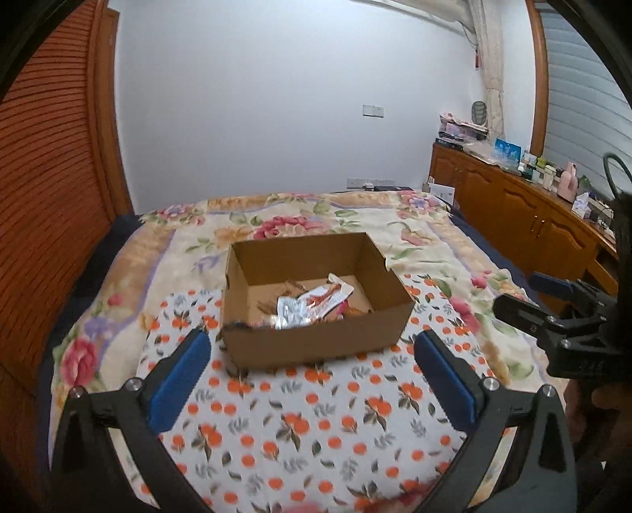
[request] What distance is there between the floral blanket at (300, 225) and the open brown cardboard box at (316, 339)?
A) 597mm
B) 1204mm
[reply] A) 597mm
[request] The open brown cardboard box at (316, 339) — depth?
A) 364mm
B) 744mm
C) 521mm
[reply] A) 364mm
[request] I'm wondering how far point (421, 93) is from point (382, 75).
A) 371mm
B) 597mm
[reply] A) 371mm
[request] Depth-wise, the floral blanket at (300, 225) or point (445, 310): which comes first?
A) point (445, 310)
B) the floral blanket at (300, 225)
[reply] A) point (445, 310)
